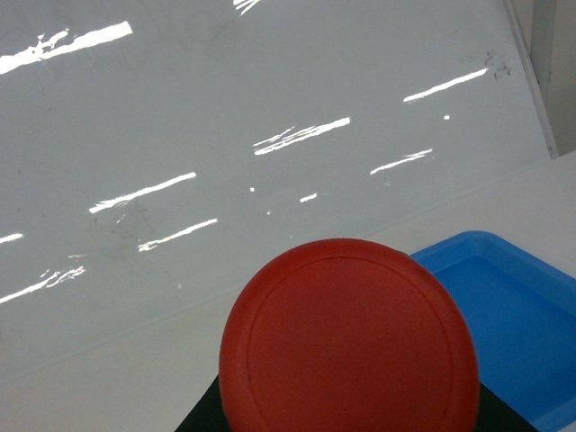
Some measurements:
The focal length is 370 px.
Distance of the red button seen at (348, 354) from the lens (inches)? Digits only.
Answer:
2.6
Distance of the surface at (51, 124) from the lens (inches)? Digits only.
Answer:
22.1
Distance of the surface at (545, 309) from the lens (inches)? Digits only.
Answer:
16.9
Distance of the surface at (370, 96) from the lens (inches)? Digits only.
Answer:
25.9
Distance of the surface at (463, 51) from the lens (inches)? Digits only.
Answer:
27.3
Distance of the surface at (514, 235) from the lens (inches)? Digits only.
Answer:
21.9
